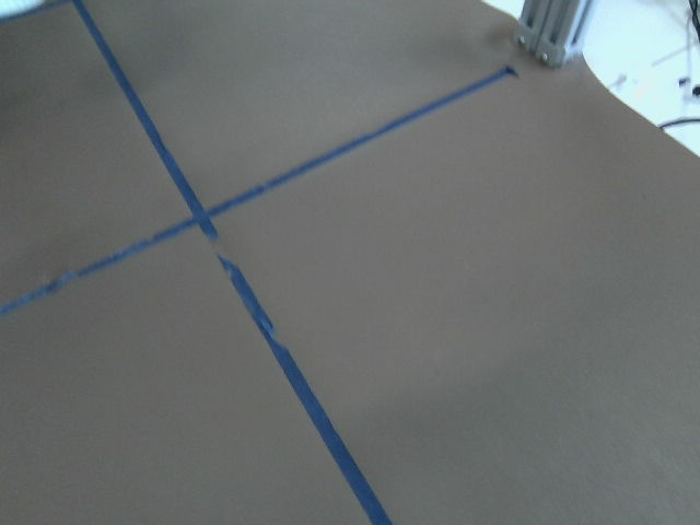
> Which one is deeper in the image, the spot at pixel (210, 498) or the spot at pixel (225, 126)?
The spot at pixel (225, 126)
> Which one is deeper in the image, the spot at pixel (419, 440) or the spot at pixel (254, 106)?
The spot at pixel (254, 106)
> Which one is deeper in the image, the spot at pixel (212, 335) or the spot at pixel (337, 187)?
The spot at pixel (337, 187)
> Can you tell if the spot at pixel (464, 218) is more than 20 cm away from the camera? True or false?
True
> If I drew a straight line from the spot at pixel (419, 440) to the spot at pixel (225, 126), how long would it be, in cm?
37.1 cm
